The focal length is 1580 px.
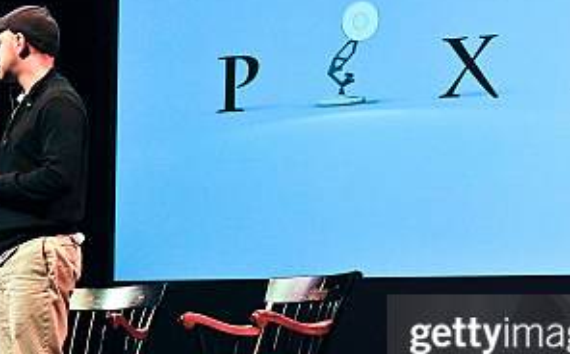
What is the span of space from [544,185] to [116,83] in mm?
2390

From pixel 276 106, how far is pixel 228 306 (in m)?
0.97

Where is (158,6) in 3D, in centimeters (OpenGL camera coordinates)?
(-62, 84, -783)

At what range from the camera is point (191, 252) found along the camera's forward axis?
298 inches

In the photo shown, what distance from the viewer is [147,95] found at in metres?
7.82

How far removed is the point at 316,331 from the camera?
4.29m

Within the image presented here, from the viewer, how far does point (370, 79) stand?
720 centimetres

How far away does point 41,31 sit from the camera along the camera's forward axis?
415 cm

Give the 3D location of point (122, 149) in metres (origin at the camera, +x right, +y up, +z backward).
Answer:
(-0.81, 0.14, -7.86)

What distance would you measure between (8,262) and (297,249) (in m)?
3.35

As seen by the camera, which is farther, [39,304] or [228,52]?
[228,52]

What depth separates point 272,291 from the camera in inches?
176

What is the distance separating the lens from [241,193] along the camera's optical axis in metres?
7.46

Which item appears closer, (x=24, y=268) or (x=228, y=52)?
(x=24, y=268)

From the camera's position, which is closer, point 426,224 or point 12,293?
point 12,293

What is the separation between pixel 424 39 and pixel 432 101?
283mm

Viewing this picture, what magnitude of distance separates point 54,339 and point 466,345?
339 centimetres

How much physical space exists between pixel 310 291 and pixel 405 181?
2771 millimetres

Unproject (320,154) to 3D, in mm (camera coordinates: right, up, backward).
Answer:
(164, 102, -7277)

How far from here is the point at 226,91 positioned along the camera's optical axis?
757 centimetres

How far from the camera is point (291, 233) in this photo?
7.30 meters
